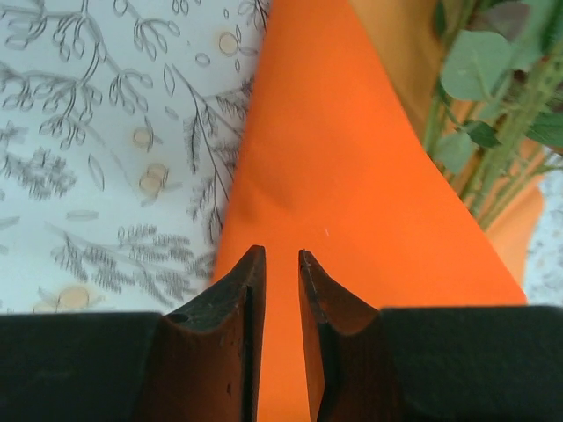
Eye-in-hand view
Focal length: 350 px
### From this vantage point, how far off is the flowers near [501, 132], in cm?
19.8cm

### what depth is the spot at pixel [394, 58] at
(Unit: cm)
19.3cm

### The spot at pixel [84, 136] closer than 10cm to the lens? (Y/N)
N

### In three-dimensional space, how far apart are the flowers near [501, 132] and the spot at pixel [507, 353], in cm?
20.7cm

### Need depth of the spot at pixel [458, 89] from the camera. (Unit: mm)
172mm

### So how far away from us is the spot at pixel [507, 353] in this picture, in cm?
3.1cm

